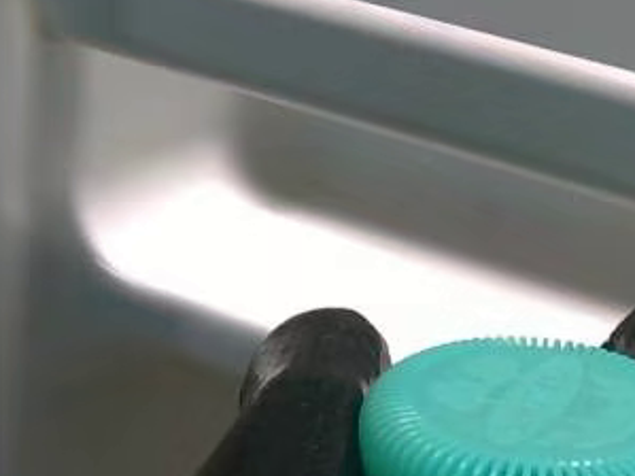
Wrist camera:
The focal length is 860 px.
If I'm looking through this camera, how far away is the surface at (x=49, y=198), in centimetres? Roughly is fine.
around 14 cm
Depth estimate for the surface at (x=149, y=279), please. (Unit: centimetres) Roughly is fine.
around 14 cm
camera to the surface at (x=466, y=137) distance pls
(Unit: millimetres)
around 121 mm
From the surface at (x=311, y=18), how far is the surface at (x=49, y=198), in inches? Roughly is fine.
around 2 in
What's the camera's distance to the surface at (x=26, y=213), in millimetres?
around 141 mm
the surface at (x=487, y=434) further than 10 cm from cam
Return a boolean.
false
